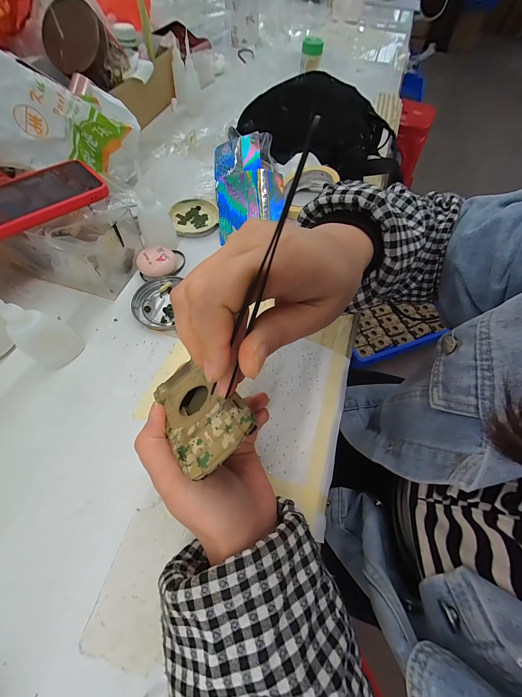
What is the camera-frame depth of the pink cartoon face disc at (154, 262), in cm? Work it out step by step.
Edges: (136, 262), (177, 262)
Physical size across the view: about 5.4 cm
Size in the image = 177 - 136 = 41 px
Focal length: about 260 px
Distance = focal length * physical size / size in the image = 260 * 5.4 / 41 = 34.2 cm
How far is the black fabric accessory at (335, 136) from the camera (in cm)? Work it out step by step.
Edges: (237, 121), (400, 164)
Physical size across the view: about 31.1 cm
Size in the image = sqrt((400 - 237)^2 + (164 - 121)^2) = 169 px
Distance = focal length * physical size / size in the image = 260 * 31.1 / 169 = 47.8 cm
